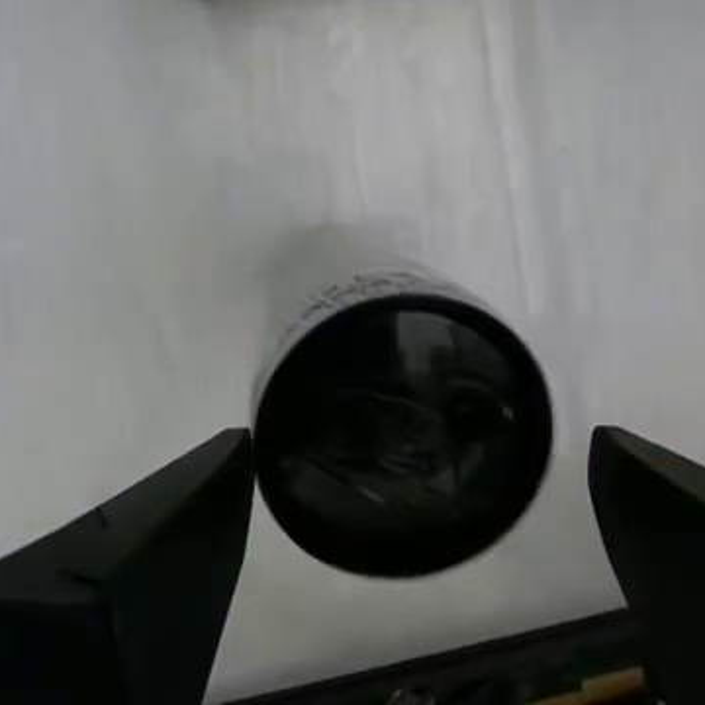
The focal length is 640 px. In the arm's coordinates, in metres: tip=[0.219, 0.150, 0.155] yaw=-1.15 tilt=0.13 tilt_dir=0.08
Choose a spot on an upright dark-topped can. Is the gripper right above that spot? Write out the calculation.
Upright dark-topped can: at (404, 431)
Going straight down, the gripper lands at: (425, 460)
Offset right in the picture ≈ -0.003 m
Offset up in the picture ≈ 0.005 m
Picture right, in the arm's axes = (cos(yaw), sin(yaw)) = (cos(-1.15), sin(-1.15)) = (0.408, -0.913)
Picture up, in the arm's axes = (-sin(yaw), cos(yaw)) = (0.913, 0.408)
Move = offset right × picture right + offset up × picture up = -0.003 × (0.408, -0.913) + 0.005 × (0.913, 0.408) = (0.003, 0.005) m
New position = tip + move = (0.219, 0.150) + (0.003, 0.005) = (0.222, 0.155) m
Length of the move = √(0.003² + 0.005²) = 0.006 m
Lined up (within 0.02 m)? 0.006 < 0.02, so yes
